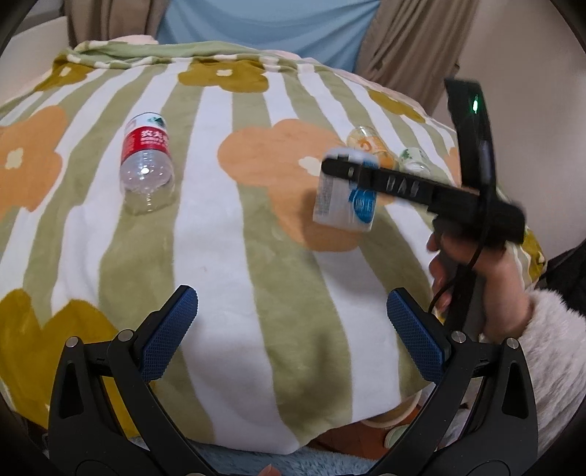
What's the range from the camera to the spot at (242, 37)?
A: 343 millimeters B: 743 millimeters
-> B
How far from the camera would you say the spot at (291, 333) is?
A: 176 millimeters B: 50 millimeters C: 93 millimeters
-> A
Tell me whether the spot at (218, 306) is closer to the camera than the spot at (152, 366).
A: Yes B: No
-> B
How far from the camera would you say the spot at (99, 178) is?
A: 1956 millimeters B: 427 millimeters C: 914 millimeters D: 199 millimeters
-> D
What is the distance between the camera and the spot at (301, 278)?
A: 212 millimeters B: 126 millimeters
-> A
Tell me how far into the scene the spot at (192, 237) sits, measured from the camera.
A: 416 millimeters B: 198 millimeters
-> B
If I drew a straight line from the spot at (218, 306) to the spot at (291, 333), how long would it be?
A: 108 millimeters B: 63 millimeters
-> B
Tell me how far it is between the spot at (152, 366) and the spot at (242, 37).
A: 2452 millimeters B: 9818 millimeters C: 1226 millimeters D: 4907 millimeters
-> C
